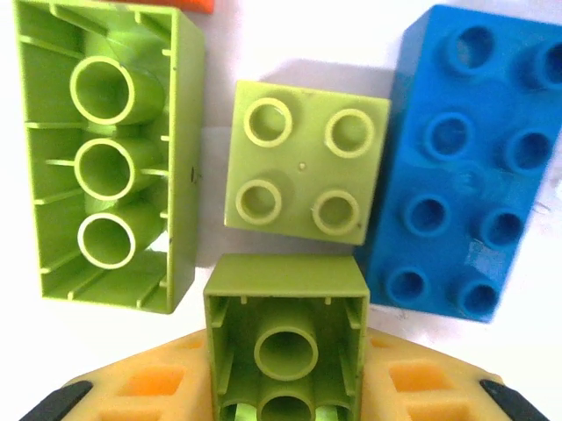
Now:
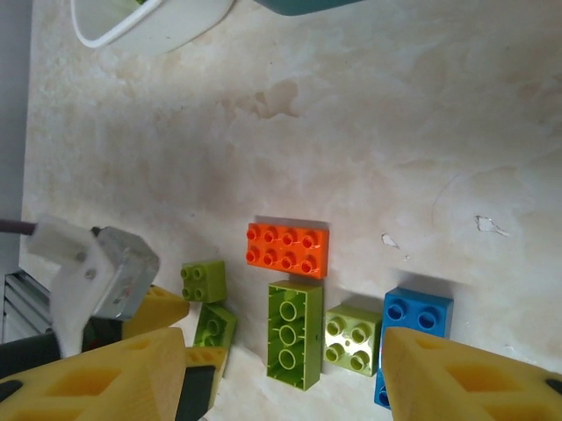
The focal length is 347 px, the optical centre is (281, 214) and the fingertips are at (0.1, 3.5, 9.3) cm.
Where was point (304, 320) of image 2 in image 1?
[168, 117]
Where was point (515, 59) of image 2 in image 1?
out of view
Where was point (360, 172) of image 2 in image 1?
out of view
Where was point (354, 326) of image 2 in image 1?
[336, 110]
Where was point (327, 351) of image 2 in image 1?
[245, 193]
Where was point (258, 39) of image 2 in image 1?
out of view
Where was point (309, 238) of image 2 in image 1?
out of view
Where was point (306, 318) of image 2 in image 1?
[174, 109]
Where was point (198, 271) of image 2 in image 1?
out of view
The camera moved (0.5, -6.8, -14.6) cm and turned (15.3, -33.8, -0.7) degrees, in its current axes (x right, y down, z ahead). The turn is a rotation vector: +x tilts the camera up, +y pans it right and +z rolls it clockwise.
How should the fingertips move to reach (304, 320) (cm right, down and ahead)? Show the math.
Match in image 1: (168, 117)
Lens distortion: small
With the camera's turn undone = (168, 117) rotated by (-15.3, 33.8, 0.7) degrees = (381, 215)
Shift in y = 215 - 320 = -105 px
Pixels from centre = 215 - 214 = 1 px
Depth = (focal length * move down - pixels from centre * move ahead) / shift = (347 * (-6.8) - 1 * (-14.6)) / (-105) = (-2359.6 - (-14.6)) / (-105) = -2345 / (-105) = 22.3 cm
Right of the camera = (x - centre x) * depth / focal length = (304 - 281) * 22.3 / 347 = 1.5 cm
Down from the camera = (y - centre y) * depth / focal length = (320 - 214) * 22.3 / 347 = 6.8 cm
From the fingertips = (right, down, depth) - fingertips = (1.5, 6.8, 22.3) - (0.1, 3.5, 9.3) = (1.4, 3.3, 13.0) cm
Between the fingers? no
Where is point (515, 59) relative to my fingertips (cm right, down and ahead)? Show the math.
Match in image 1: out of view, so can't triangulate
Depth by eye ≈ 16.6 cm
Right of the camera ≈ 11.4 cm
Down from the camera ≈ -7.5 cm
From the fingertips = (right, down, depth) - fingertips = (11.4, -7.5, 16.6) - (0.1, 3.5, 9.3) = (11.3, -11.0, 7.3) cm
Between the fingers? no
